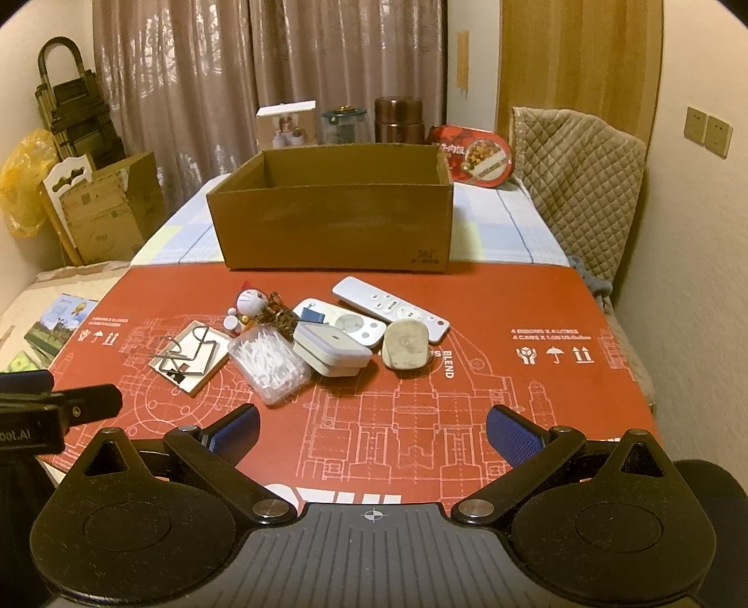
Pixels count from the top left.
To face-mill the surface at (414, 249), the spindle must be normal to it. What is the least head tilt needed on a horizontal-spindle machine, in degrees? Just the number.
1
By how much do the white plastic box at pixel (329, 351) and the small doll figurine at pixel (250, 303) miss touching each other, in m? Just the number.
0.083
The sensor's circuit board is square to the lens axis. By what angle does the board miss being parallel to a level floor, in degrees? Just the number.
50
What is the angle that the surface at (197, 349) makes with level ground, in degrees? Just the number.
1
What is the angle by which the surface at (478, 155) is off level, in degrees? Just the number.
76
